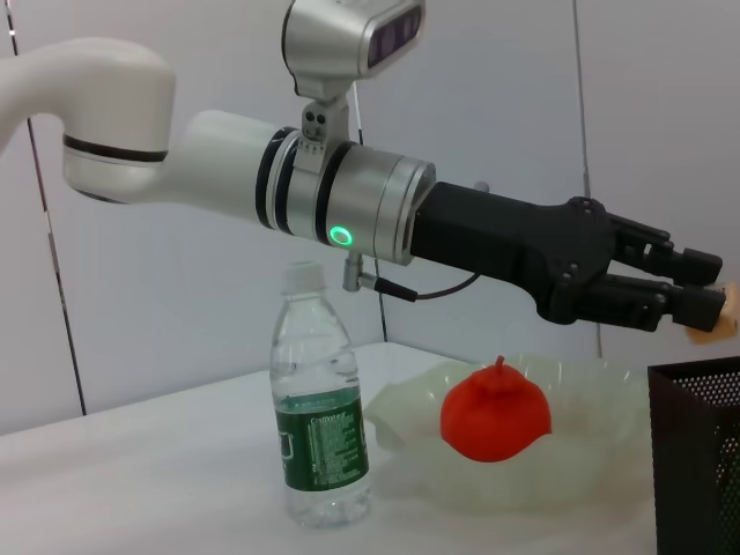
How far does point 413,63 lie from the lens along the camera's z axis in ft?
2.686

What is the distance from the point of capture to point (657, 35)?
538mm

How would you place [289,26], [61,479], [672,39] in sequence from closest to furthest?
1. [289,26]
2. [672,39]
3. [61,479]

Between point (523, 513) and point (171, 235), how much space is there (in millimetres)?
558

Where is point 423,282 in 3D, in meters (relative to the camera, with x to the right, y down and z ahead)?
(0.059, 0.005, 0.893)

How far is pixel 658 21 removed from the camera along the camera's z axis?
0.535m

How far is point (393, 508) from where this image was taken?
48.9 cm

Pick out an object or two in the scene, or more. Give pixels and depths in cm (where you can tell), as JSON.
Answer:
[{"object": "pale green glass fruit plate", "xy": [601, 394]}, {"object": "red-orange orange", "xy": [496, 412], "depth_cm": 52.3}, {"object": "tan eraser", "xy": [708, 330]}]

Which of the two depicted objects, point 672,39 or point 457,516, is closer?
point 457,516

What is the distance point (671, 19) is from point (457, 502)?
38.5cm

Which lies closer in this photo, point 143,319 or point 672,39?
point 672,39

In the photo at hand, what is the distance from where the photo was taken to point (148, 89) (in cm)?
38.6

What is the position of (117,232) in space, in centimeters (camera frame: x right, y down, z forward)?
(-30.2, -5.4, 82.0)

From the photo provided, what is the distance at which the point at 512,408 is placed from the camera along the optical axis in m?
0.524

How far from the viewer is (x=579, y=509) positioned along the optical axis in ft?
1.502

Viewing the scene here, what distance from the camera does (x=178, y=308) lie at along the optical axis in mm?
861

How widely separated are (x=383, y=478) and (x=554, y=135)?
1.127ft

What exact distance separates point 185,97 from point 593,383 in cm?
57.1
